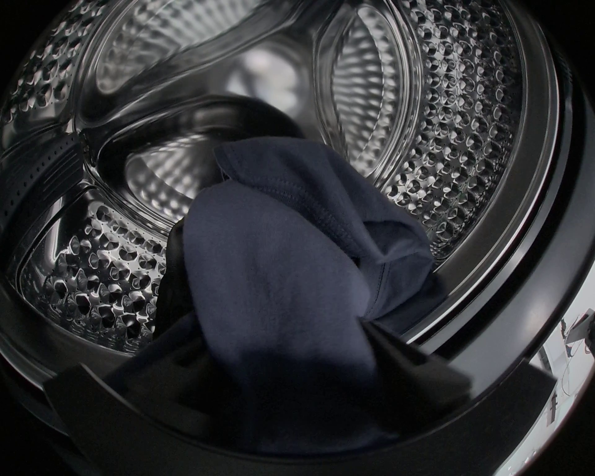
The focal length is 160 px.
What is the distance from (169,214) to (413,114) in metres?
0.43

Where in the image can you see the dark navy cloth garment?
[279,297]

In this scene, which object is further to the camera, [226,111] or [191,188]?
[191,188]

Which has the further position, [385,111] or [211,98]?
[385,111]

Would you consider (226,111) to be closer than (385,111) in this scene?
Yes

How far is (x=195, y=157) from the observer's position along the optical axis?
0.531 ft

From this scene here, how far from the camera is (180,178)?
0.18m

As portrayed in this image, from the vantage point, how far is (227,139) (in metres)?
0.15

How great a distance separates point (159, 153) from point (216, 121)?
0.08 metres

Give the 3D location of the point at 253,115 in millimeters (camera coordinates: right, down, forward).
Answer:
(-45, -127, 139)

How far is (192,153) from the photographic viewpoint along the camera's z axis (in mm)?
157

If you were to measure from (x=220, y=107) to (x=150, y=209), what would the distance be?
174 mm

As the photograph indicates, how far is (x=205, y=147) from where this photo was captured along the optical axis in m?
0.16

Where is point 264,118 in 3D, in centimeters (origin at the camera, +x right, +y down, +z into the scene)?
(-3.4, -12.6, 14.4)

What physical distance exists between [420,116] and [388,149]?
8.5cm

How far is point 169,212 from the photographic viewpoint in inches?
7.89

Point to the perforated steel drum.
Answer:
(471, 124)

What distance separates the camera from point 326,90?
138 mm

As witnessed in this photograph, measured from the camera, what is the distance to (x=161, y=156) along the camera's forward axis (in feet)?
0.48
